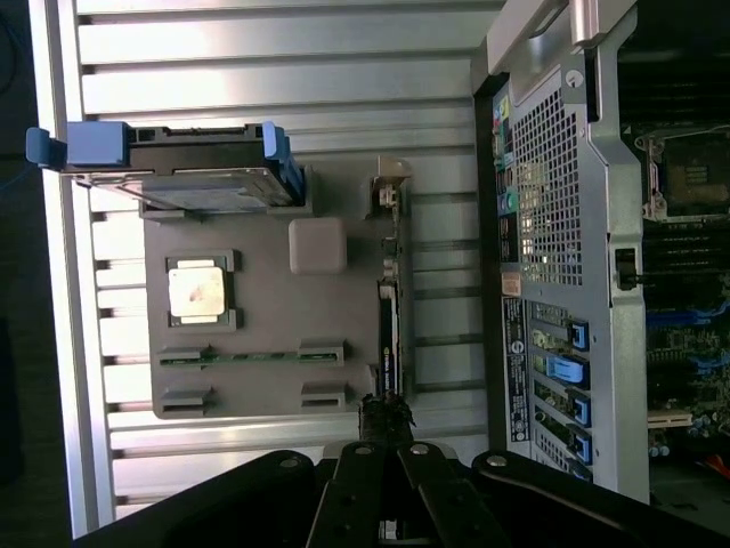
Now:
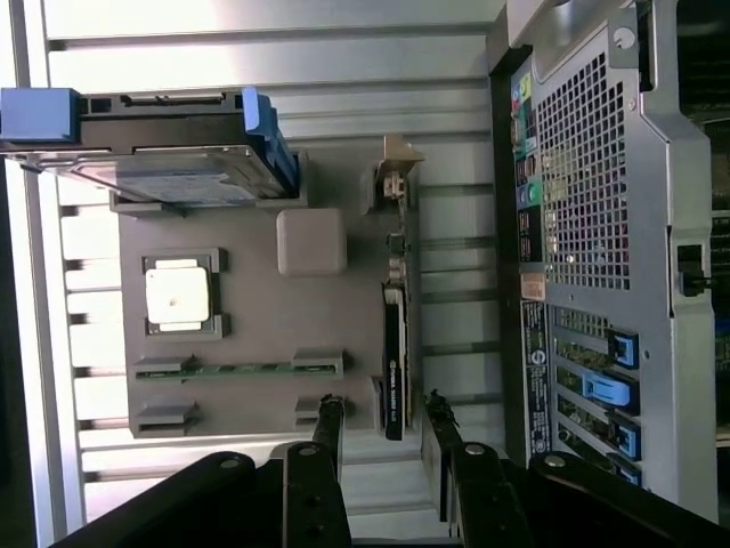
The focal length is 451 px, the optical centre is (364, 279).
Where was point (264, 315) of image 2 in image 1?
[273, 309]
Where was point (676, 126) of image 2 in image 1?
[615, 152]
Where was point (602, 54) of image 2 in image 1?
[560, 89]
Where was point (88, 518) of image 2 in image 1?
[116, 493]
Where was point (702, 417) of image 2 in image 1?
[635, 388]
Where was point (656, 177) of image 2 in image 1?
[599, 193]
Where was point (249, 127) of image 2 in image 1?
[268, 154]
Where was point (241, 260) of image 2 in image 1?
[253, 261]
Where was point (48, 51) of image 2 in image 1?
[81, 75]
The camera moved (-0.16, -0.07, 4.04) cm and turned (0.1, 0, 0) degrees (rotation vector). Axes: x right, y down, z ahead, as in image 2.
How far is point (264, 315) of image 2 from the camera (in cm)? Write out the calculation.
Same point in image 1: (273, 309)
Lens distortion: small
With the camera's turn undone = (273, 309) rotated by (-0.1, 0, 0) degrees = (273, 310)
Shift in x = 273 - 264 = 9 px, too small to triangulate
Depth by eye ≈ 32.7 cm
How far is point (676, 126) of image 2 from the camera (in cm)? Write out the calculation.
Same point in image 1: (615, 152)
Lens distortion: small
With the camera's turn undone = (615, 152) rotated by (-0.1, 0, 0) degrees = (615, 153)
Shift in x = 615 - 676 = -61 px
Pixels from centre = 615 - 364 = 251 px
Depth = (focal length * move right - pixels from centre * move ahead) / shift = (451 * (-0.16) - 251 * 4.04) / (-61) = (-72.16 - 1014.04) / (-61) = -1086.2 / (-61) = 17.8 cm
